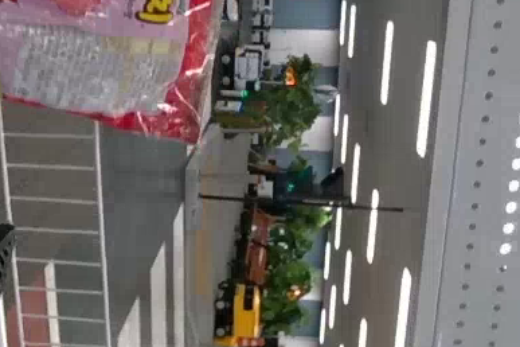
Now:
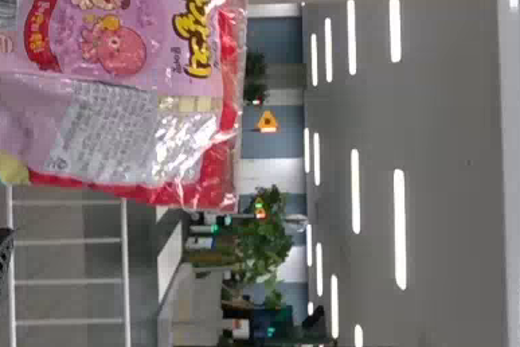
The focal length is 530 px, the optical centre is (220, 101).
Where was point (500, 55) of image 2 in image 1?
out of view
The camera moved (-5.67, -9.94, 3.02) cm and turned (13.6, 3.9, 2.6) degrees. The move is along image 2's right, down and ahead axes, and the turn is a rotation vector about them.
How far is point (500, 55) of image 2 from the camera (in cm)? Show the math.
Same point in image 1: out of view, so can't triangulate
Depth by eye ≈ 33.3 cm
